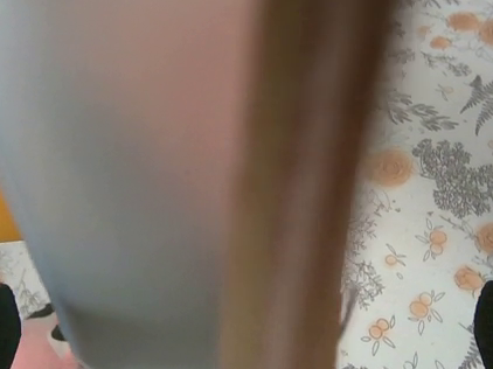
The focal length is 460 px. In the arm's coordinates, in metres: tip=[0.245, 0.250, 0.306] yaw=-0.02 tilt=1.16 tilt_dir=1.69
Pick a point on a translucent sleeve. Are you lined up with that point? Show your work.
Translucent sleeve: pixel (103, 126)
Where the gripper would land, going straight down: below the image
Offset right in the image ≈ -0.013 m
Offset up in the image ≈ 0.020 m
Image right, in the arm's axes = (cos(yaw), sin(yaw)) = (cos(-0.02), sin(-0.02)) = (1.000, -0.020)
Image up, in the arm's axes = (-sin(yaw), cos(yaw)) = (0.020, 1.000)
Move = offset right × image right + offset up × image up = -0.013 × (1.000, -0.020) + 0.020 × (0.020, 1.000) = (-0.013, 0.020) m
New position = tip + move = (0.245, 0.250) + (-0.013, 0.020) = (0.232, 0.270) m
Length of the move = √((-0.013)² + 0.020²) = 0.024 m
Lined up (within 0.02 m)? 0.024 ≥ 0.02, so no
